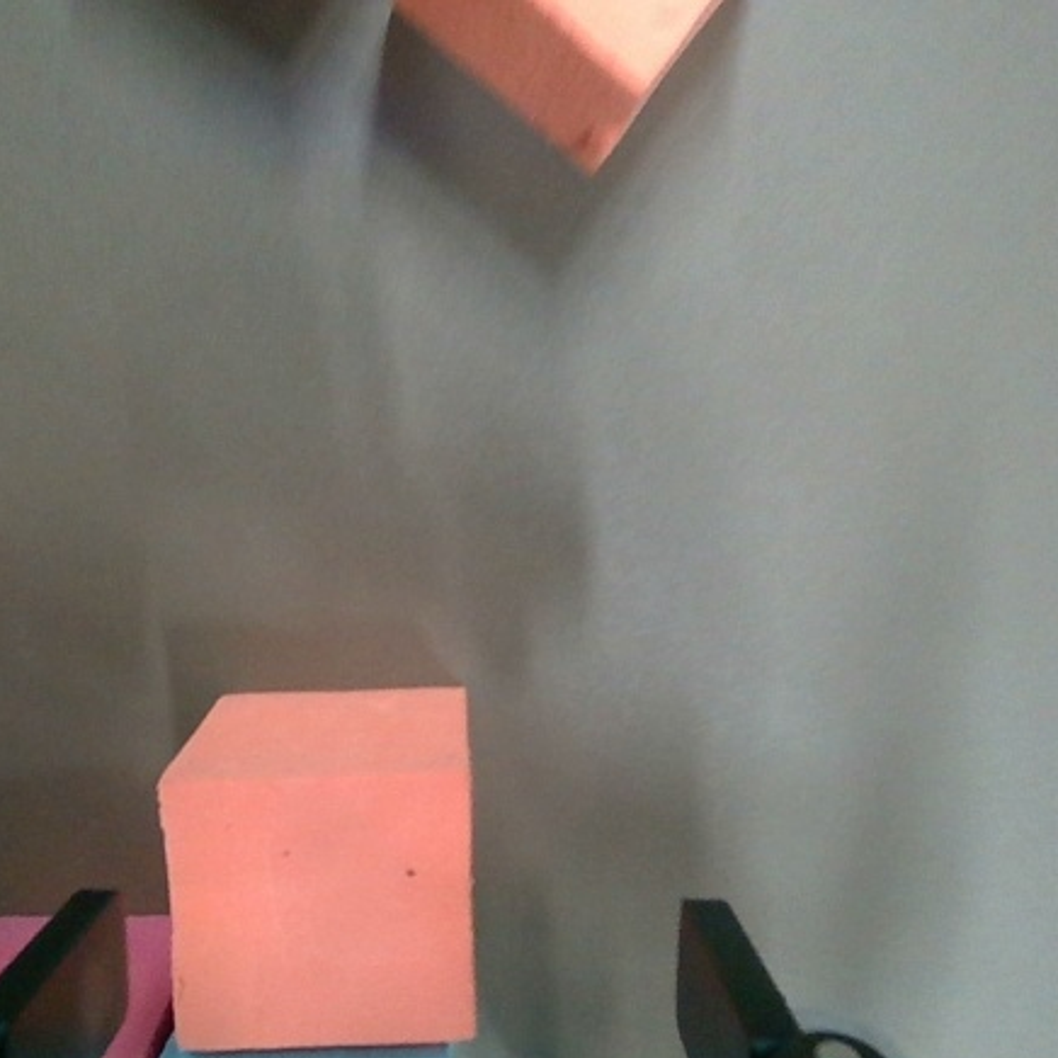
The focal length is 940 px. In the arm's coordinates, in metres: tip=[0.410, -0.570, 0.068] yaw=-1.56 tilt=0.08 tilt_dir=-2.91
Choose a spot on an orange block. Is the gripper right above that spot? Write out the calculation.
Orange block: pixel (326, 860)
Going straight down, the gripper lands at: (408, 896)
Error right in the image ≈ -0.015 m
Error up in the image ≈ 0.008 m
Image right, in the arm's axes = (cos(yaw), sin(yaw)) = (cos(-1.56), sin(-1.56)) = (0.011, -1.000)
Image up, in the arm's axes = (-sin(yaw), cos(yaw)) = (1.000, 0.011)
Move = error right · image right + error up · image up = -0.015 · (0.011, -1.000) + 0.008 · (1.000, 0.011) = (0.008, 0.015) m
Goal = tip + move = (0.410, -0.570) + (0.008, 0.015) = (0.418, -0.555) m
Length of the move = √(0.008² + 0.015²) = 0.017 m
Lined up (within 0.02 m)? 0.017 < 0.02, so yes
